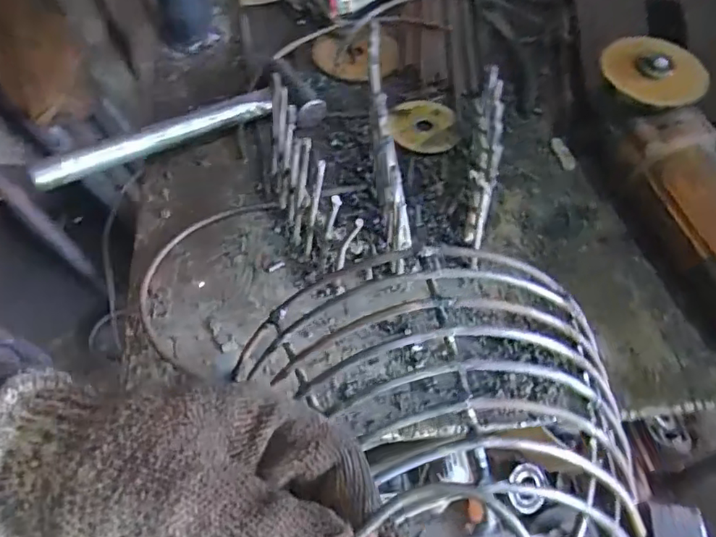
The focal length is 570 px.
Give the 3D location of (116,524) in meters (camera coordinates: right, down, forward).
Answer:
(-0.077, 0.082, 0.182)

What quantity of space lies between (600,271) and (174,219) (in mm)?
343

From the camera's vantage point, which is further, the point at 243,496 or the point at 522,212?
the point at 522,212

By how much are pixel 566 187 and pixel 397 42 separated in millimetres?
221

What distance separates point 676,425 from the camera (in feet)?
3.858

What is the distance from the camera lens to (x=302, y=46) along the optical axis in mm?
579

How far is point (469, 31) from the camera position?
0.585 meters

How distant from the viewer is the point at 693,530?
1.052m

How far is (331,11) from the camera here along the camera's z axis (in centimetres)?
59.3

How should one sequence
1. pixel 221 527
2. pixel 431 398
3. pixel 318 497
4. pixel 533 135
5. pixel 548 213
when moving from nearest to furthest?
pixel 221 527, pixel 318 497, pixel 431 398, pixel 548 213, pixel 533 135

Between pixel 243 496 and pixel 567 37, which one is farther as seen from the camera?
pixel 567 37

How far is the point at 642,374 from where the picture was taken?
0.402m

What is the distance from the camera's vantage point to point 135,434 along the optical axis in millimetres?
196

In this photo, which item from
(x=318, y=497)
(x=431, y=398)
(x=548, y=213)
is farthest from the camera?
(x=548, y=213)

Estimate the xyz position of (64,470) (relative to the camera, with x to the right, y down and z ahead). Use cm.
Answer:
(-9.8, 6.7, 19.0)

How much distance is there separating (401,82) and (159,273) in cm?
29.5

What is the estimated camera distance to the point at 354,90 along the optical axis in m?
0.556

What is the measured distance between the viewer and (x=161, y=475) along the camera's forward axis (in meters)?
0.186

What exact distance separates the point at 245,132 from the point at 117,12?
2.140 feet

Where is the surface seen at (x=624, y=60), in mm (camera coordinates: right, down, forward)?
(213, -166, 456)

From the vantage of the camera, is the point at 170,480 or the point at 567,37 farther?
the point at 567,37

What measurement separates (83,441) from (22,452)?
2.4 cm

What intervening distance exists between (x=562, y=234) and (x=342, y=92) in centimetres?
24.8
